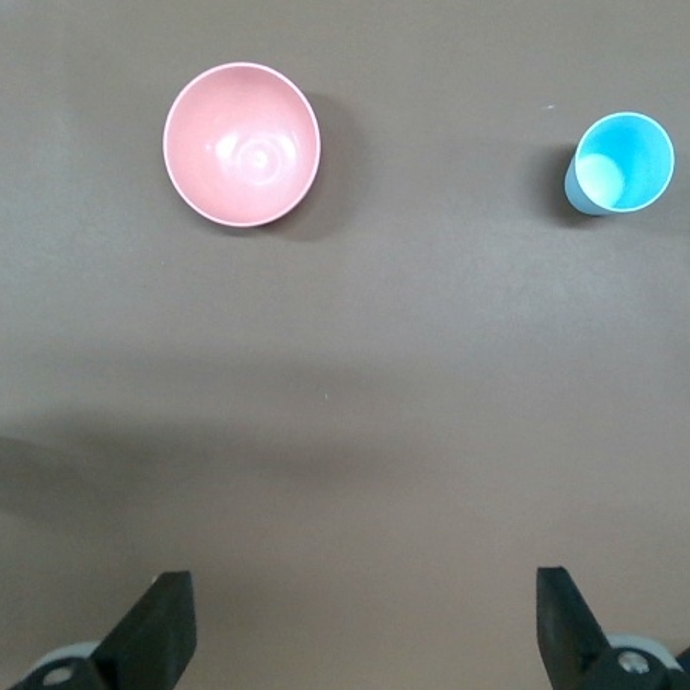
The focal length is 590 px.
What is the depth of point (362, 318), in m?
0.550
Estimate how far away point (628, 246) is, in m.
0.534
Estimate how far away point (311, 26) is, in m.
0.526
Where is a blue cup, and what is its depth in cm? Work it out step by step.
Location: (621, 166)
Endpoints: (619, 113), (619, 213)
Apparent size = 213 - 113 = 100 px
Physical size ≈ 8.6 cm
Distance = focal length · physical size / apparent size = 590 · 8.6 / 100 = 50.7 cm
